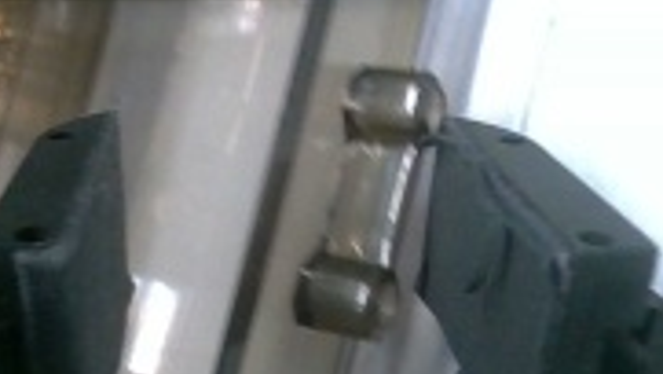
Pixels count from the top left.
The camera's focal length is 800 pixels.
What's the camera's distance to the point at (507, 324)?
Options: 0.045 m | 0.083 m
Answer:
0.083 m
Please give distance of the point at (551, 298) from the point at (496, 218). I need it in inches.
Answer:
0.5 in
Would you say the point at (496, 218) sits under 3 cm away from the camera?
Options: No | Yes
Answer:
No
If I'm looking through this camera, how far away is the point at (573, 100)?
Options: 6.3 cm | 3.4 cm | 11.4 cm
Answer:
11.4 cm
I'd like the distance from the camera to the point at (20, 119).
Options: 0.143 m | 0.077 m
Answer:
0.143 m
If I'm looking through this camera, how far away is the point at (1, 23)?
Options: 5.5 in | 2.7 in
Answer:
5.5 in
